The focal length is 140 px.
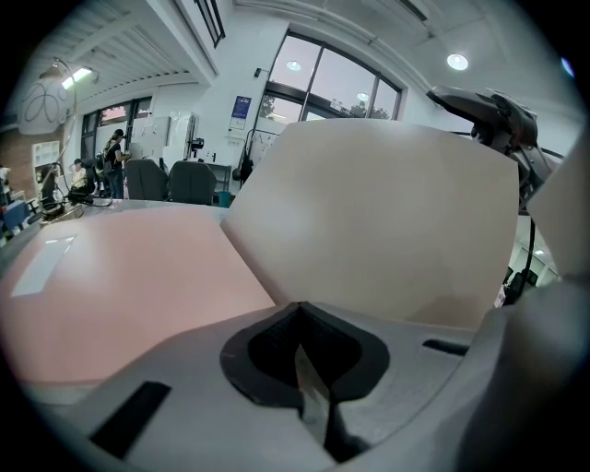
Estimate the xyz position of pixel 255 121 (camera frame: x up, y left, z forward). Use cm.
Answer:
(234.5, 83.6, 236.6)

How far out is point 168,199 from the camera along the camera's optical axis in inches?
42.74

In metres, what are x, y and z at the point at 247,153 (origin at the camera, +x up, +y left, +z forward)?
(1.637, 0.985, 2.514)

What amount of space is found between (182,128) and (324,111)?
2.958 meters

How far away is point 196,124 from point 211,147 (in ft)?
1.833

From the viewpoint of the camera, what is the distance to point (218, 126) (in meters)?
2.078

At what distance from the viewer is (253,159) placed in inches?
104.35

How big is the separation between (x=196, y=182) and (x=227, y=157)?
181.8 centimetres

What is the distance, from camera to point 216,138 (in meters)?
2.172

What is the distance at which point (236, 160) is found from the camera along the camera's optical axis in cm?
246.7

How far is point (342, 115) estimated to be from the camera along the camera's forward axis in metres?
2.626

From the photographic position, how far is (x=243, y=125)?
7.214 feet

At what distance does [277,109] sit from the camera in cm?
238.0

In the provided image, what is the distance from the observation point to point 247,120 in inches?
85.21

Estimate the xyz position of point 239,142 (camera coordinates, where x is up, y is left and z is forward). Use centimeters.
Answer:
(179.1, 110.9, 232.3)
